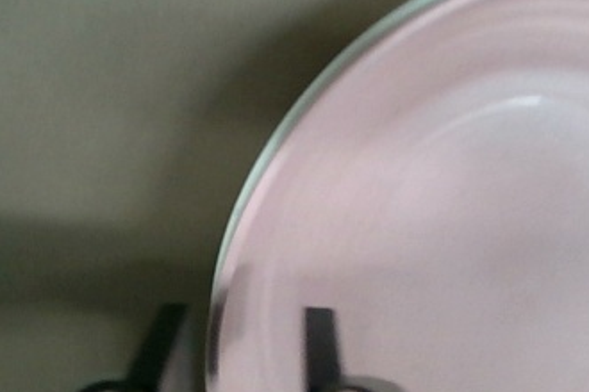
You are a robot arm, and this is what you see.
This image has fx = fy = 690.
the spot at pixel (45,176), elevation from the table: 0.0 cm
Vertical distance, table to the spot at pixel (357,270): 1.9 cm
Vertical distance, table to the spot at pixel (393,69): 2.2 cm
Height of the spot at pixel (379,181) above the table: 1.8 cm
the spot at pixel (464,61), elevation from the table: 2.1 cm
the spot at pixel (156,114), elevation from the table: 0.0 cm
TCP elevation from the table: 3.4 cm
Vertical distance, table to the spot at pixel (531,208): 1.9 cm
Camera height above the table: 17.6 cm
